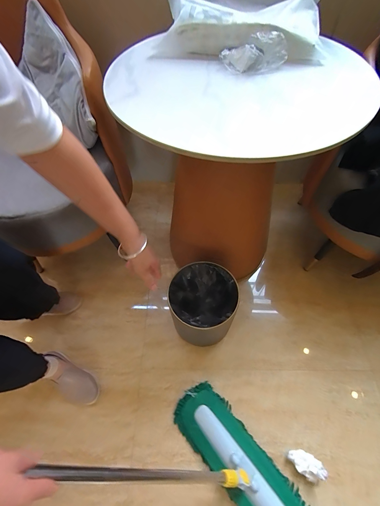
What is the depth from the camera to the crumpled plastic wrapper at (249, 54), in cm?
53.0
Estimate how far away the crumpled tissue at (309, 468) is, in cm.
69.8
